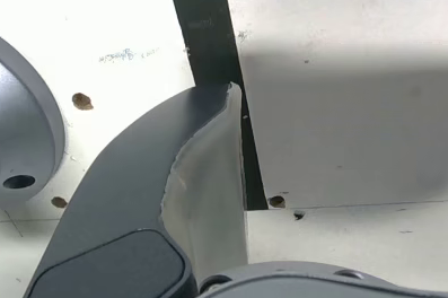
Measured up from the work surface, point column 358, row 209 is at 0 centimeters.
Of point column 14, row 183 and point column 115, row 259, point column 115, row 259 is higher.
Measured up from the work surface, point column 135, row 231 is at 11 centimeters.
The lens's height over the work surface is 16 centimeters.
